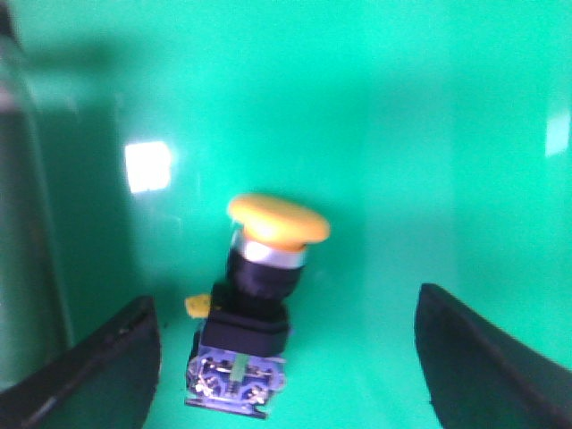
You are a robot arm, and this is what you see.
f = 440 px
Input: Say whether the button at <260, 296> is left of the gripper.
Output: Yes.
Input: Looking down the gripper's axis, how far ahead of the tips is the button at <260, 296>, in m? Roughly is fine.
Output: Something like 0.03 m.
